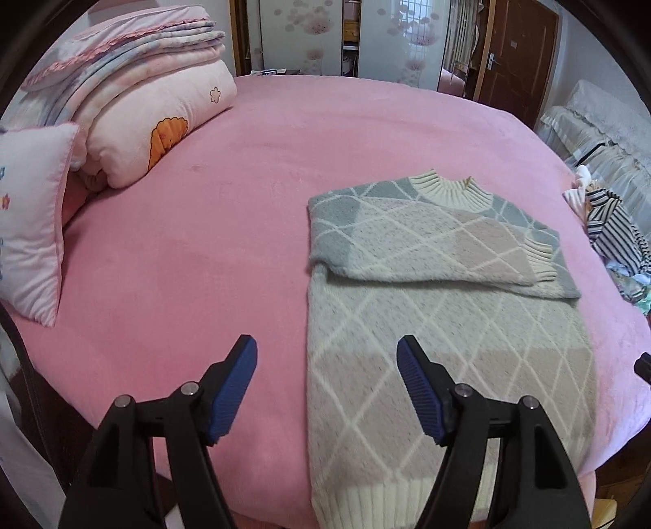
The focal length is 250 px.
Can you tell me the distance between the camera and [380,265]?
0.282 metres

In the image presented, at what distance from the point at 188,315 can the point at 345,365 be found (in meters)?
0.186

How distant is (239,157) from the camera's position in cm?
47.1

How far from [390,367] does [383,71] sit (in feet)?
7.057

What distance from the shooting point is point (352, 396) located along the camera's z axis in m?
0.208

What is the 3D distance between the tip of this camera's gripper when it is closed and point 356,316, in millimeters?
130

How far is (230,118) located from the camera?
655 millimetres

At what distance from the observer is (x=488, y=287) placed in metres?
0.279

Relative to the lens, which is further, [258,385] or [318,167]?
[318,167]

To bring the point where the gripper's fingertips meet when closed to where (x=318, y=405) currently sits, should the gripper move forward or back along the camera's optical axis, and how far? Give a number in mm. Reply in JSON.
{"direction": "forward", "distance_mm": 64}

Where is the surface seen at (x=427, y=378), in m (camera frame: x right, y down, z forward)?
(0.036, 0.036, 0.077)

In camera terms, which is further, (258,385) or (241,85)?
(241,85)

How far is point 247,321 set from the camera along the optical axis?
26.0cm

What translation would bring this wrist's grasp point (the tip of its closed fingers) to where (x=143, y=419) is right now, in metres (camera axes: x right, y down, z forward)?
(-0.060, 0.013, -0.073)

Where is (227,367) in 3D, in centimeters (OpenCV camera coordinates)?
(-3.7, 3.5, 8.7)

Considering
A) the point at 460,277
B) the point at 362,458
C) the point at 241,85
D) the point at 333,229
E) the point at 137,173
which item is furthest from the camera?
the point at 241,85

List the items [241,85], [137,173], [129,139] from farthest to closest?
[241,85] > [137,173] > [129,139]

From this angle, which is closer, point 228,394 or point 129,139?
point 228,394

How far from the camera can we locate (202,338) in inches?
9.67

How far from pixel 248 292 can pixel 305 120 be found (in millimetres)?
558

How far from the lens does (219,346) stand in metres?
0.242

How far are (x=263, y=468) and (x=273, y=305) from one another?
0.571 feet

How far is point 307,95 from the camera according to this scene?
2.640ft

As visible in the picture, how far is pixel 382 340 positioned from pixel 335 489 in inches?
6.07

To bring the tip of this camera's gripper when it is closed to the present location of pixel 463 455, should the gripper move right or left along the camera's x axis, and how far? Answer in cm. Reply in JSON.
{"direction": "right", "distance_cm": 3.5}

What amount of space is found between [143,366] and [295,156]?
1.473 ft

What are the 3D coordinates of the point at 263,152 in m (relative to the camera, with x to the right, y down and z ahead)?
(-0.130, -0.267, 0.481)
